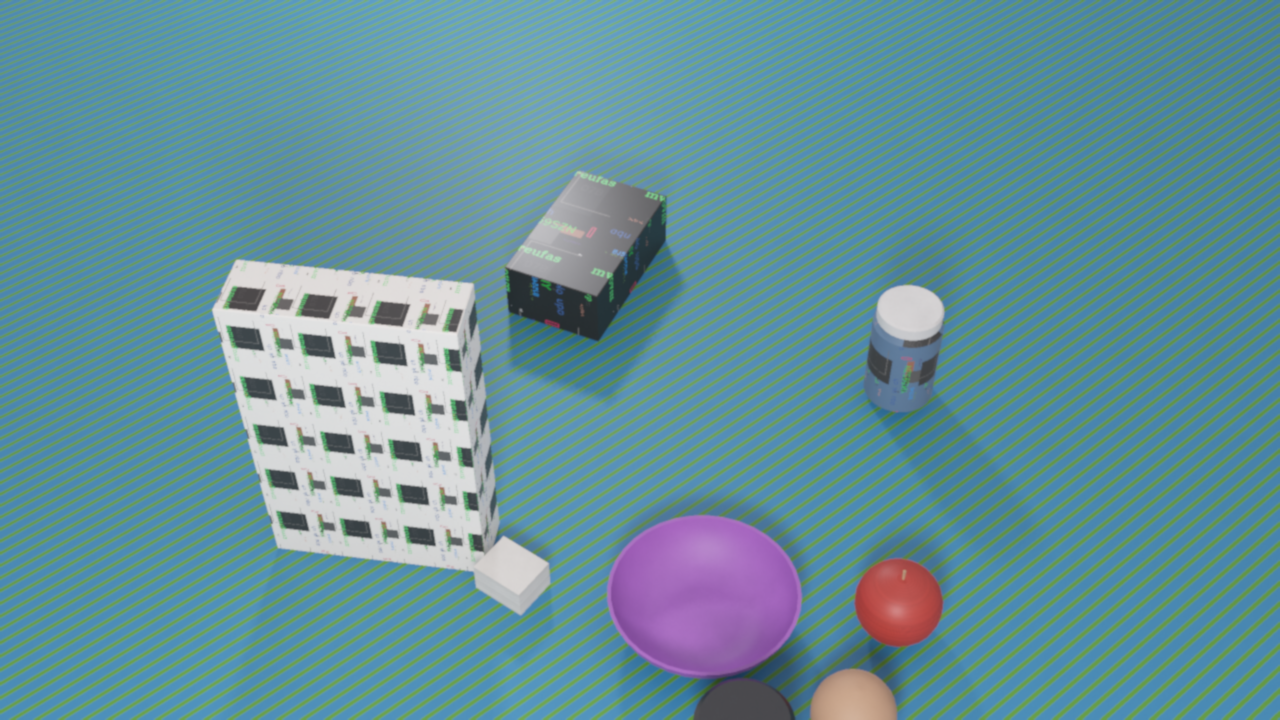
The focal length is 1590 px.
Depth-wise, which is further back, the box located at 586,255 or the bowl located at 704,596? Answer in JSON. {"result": "box"}
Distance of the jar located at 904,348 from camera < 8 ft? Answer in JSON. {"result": true}
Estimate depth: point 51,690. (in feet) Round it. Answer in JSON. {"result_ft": 4}
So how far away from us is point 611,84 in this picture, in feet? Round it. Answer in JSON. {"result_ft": 6}
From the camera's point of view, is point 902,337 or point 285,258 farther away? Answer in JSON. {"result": "point 285,258"}
